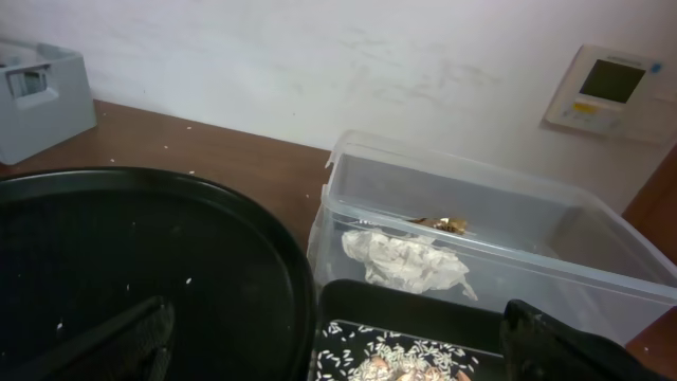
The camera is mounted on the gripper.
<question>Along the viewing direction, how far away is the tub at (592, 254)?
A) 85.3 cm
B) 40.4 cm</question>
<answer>B) 40.4 cm</answer>
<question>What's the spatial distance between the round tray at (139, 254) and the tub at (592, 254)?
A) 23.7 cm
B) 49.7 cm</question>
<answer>B) 49.7 cm</answer>
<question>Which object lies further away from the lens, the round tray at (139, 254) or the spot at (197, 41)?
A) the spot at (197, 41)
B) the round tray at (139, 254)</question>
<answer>A) the spot at (197, 41)</answer>
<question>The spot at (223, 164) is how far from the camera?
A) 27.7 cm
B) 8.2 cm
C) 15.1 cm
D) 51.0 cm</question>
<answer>D) 51.0 cm</answer>
